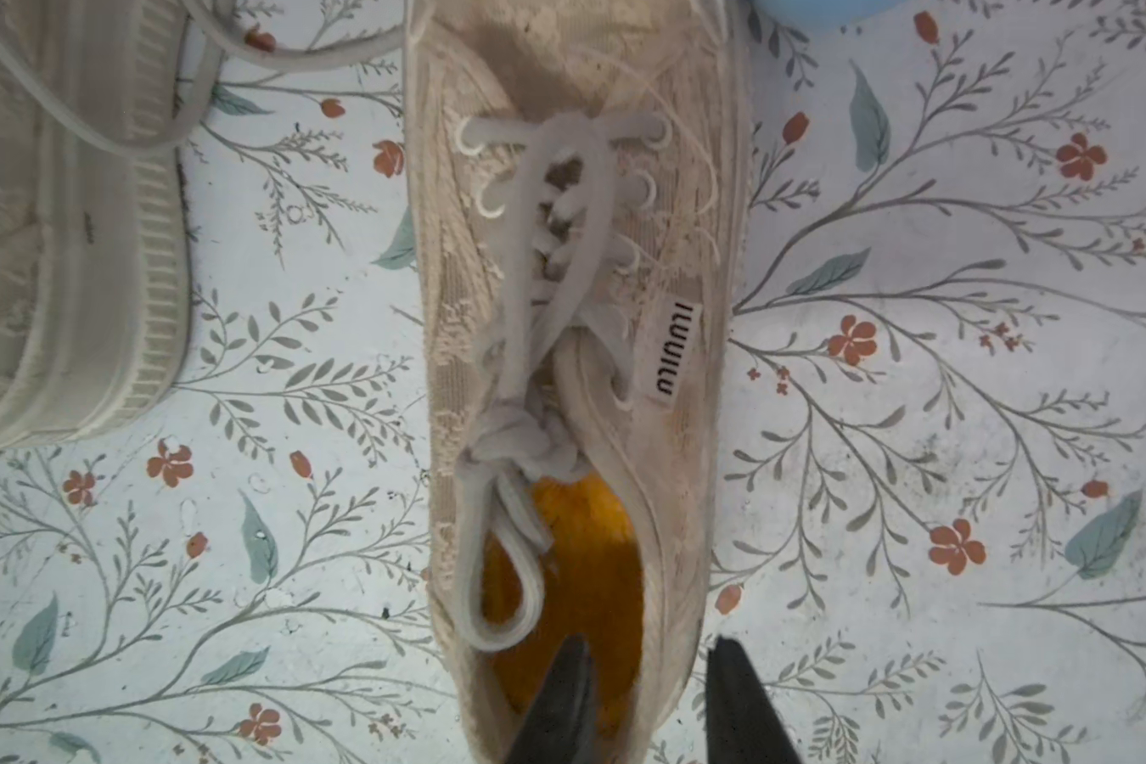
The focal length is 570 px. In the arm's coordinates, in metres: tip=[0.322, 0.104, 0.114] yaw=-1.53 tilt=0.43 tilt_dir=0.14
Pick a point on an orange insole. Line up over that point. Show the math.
Orange insole: at (573, 585)
Going straight down, the gripper lands at: (659, 588)
Offset right in the picture ≈ -0.021 m
Offset up in the picture ≈ -0.004 m
Picture right, in the arm's axes = (cos(yaw), sin(yaw)) = (cos(-1.53), sin(-1.53)) = (0.041, -0.999)
Picture up, in the arm's axes = (-sin(yaw), cos(yaw)) = (0.999, 0.041)
Move = offset right · picture right + offset up · picture up = -0.021 · (0.041, -0.999) + (-0.004) · (0.999, 0.041) = (-0.005, 0.021) m
New position = tip + move = (0.322, 0.104) + (-0.005, 0.021) = (0.317, 0.125) m
Distance to move = √((-0.005)² + 0.021²) = 0.022 m
Lined up already (within 0.02 m)? 0.022 ≥ 0.02, so no
